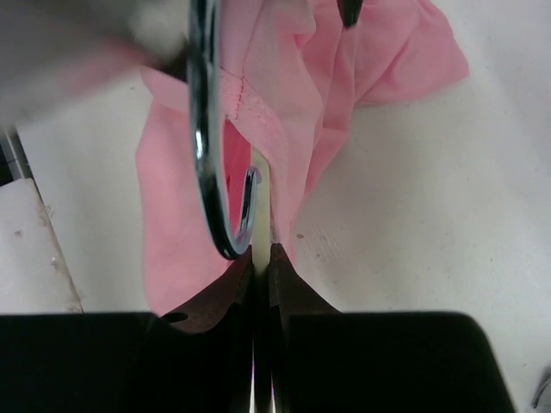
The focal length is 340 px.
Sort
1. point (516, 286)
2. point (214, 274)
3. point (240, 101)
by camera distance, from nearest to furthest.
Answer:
1. point (240, 101)
2. point (214, 274)
3. point (516, 286)

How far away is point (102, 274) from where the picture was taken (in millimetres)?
308

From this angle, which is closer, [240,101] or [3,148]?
[240,101]

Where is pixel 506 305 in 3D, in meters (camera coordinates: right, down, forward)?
(0.219, 0.093, 0.321)

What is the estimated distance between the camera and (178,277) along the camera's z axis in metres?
0.306

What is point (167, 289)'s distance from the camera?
0.306m

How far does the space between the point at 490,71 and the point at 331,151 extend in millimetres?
200

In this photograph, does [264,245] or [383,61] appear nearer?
[264,245]

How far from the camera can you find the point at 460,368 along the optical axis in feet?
0.102

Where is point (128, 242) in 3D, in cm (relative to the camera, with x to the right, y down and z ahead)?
(-13.7, 3.1, 31.3)

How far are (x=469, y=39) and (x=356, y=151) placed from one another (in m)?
0.181

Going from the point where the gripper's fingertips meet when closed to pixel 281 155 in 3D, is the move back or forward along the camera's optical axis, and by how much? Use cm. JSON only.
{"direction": "back", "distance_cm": 2.6}

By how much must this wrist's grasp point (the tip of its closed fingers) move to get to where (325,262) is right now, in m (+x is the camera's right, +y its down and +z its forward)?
(0.050, 0.031, 0.170)

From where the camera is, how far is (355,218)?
0.327m

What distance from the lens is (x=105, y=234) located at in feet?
1.026

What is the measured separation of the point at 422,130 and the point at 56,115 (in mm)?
362

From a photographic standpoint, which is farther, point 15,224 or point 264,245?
point 15,224

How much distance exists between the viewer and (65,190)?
0.317 m

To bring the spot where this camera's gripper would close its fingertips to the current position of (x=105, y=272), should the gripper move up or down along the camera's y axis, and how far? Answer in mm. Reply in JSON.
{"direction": "down", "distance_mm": 39}

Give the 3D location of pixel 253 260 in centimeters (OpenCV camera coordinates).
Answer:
(-0.9, 1.8, 12.3)

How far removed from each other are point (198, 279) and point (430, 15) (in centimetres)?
35.7

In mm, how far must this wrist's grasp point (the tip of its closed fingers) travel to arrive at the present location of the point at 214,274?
162

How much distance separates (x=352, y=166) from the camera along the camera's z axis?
334 millimetres

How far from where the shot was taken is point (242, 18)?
111 mm

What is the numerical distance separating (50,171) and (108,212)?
0.068m

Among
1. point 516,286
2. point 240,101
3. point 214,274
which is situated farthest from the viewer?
point 516,286

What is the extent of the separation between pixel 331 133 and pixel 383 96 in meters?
0.077
